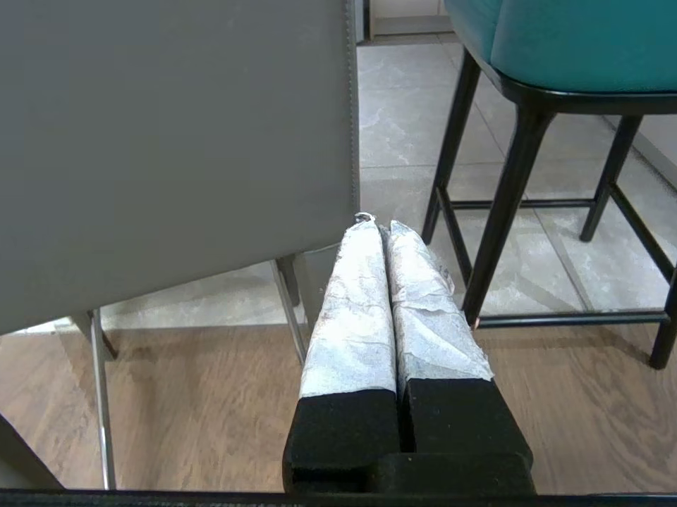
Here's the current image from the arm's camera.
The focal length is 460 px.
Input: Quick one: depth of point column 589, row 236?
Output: roughly 43.8 inches
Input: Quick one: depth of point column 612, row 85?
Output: roughly 19.2 inches
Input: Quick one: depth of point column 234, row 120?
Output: roughly 10.3 inches
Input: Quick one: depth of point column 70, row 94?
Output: roughly 8.8 inches
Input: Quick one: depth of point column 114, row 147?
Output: roughly 9.8 inches
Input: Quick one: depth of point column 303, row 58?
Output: roughly 9.9 inches
